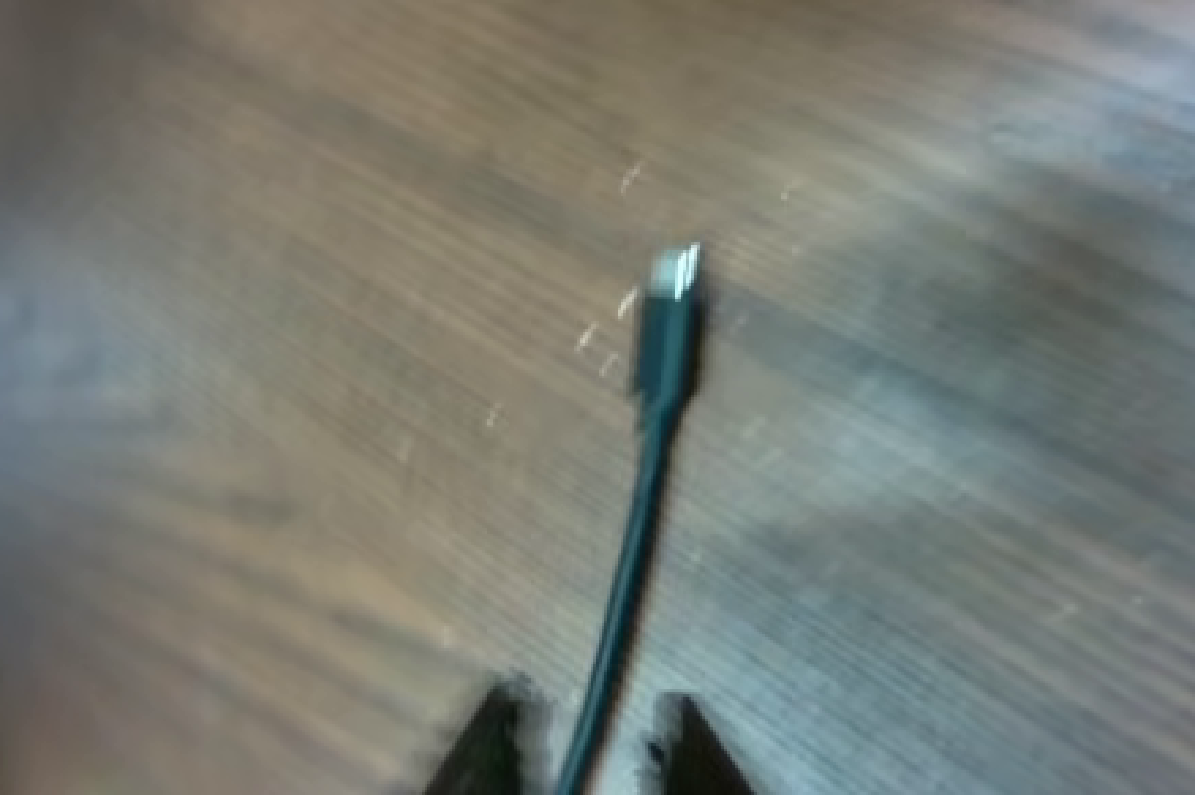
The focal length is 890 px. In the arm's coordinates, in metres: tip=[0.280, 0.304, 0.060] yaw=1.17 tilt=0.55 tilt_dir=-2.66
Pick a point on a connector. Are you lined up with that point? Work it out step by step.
Connector: at (668, 328)
Spot straight below the gripper: (778, 574)
Gap right in the picture ≈ -0.021 m
Gap up in the picture ≈ 0.043 m
Picture right, in the arm's axes = (cos(yaw), sin(yaw)) = (cos(1.17), sin(1.17)) = (0.390, 0.921)
Picture up, in the arm's axes = (-sin(yaw), cos(yaw)) = (-0.921, 0.390)
Move = gap right × picture right + gap up × picture up = -0.021 × (0.390, 0.921) + 0.043 × (-0.921, 0.390) = (-0.048, -0.003) m
Goal = tip + move = (0.280, 0.304) + (-0.048, -0.003) = (0.232, 0.301) m
Length of the move = √((-0.048)² + (-0.003)²) = 0.048 m
Lined up (within 0.02 m)? 0.048 ≥ 0.02, so no
